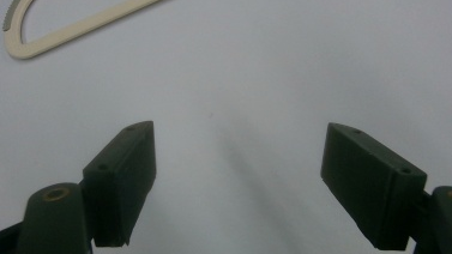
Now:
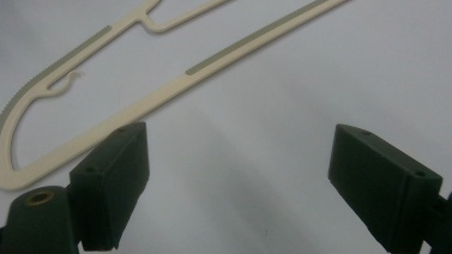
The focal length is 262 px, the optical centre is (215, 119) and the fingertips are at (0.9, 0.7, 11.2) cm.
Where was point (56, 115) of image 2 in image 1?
[59, 6]
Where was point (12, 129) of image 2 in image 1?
[23, 12]
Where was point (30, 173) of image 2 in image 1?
[35, 47]
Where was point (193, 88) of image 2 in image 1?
out of view
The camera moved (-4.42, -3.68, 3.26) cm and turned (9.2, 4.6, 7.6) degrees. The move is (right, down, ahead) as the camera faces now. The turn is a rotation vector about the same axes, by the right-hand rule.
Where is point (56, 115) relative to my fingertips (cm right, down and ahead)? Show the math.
In image 1: (59, 6)
Lens distortion: small
With the camera's turn undone = (59, 6) rotated by (-9.2, -4.6, -7.6) degrees = (27, 71)
Parallax in y = 71 - 115 = -44 px
Pixels from centre = 71 - 119 = -48 px
Depth = (focal length * move down - pixels from centre * move ahead) / parallax = (262 * (-3.68) - (-48) * 3.26) / (-44) = (-964.16 - (-156.48)) / (-44) = -807.68 / (-44) = 18.4 cm
Right of the camera = (x - centre x) * depth / focal length = (56 - 215) * 18.4 / 262 = -11.2 cm
Down from the camera = (y - centre y) * depth / focal length = (115 - 119) * 18.4 / 262 = -0.3 cm
Offset = (right, down, depth) - fingertips = (-11.2, -0.3, 18.4) - (0.9, 0.7, 11.2) = (-12.1, -1.0, 7.2) cm
Would closing now pinch that exact spot? no
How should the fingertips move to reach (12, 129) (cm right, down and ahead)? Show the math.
In image 1: (23, 12)
Lens distortion: small
With the camera's turn undone = (23, 12) rotated by (-9.2, -4.6, -7.6) degrees = (-12, 81)
Parallax in y = 81 - 129 = -48 px
Pixels from centre = 81 - 119 = -38 px
Depth = (focal length * move down - pixels from centre * move ahead) / parallax = (262 * (-3.68) - (-38) * 3.26) / (-48) = (-964.16 - (-123.88)) / (-48) = -840.28 / (-48) = 17.5 cm
Right of the camera = (x - centre x) * depth / focal length = (12 - 215) * 17.5 / 262 = -13.6 cm
Down from the camera = (y - centre y) * depth / focal length = (129 - 119) * 17.5 / 262 = 0.7 cm
Offset = (right, down, depth) - fingertips = (-13.6, 0.7, 17.5) - (0.9, 0.7, 11.2) = (-14.5, 0.0, 6.3) cm
Would closing now pinch that exact spot? no
